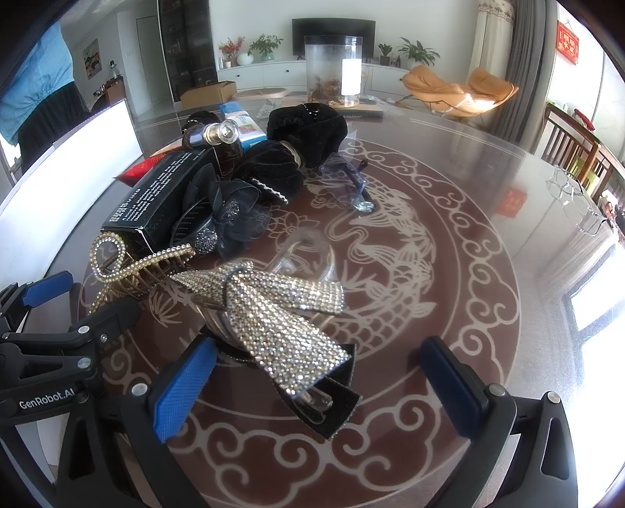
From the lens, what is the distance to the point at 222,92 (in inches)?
78.29

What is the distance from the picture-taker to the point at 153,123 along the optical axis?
15.27 inches

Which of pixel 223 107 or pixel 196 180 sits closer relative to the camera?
pixel 196 180

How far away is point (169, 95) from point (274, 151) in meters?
3.922

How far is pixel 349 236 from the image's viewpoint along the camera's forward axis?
0.159m

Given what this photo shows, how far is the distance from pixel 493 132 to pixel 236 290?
2812 mm

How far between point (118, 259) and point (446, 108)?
6.290 ft

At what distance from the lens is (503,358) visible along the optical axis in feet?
0.343

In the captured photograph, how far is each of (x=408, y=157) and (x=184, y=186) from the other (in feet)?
0.728

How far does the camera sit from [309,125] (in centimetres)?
16.5

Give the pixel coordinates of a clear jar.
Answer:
[334, 70]

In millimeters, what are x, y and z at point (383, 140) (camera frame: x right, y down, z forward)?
(81, -155, 256)

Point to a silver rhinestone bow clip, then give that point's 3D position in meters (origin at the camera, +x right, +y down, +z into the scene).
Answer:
(270, 313), at (-0.014, 0.013, 0.069)

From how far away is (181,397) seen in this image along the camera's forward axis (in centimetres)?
6.8

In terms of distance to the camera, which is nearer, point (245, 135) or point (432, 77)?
point (245, 135)

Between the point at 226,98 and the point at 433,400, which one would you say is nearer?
the point at 433,400

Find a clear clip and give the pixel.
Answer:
[309, 250]

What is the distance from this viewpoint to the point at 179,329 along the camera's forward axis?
119mm

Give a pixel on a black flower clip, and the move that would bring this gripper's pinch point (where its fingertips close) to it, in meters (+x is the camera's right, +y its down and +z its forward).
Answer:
[231,219], offset (-0.055, -0.067, 0.014)

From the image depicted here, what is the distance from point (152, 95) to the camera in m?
2.340

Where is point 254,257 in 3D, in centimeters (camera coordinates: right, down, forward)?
(-3.9, -0.7, 14.9)
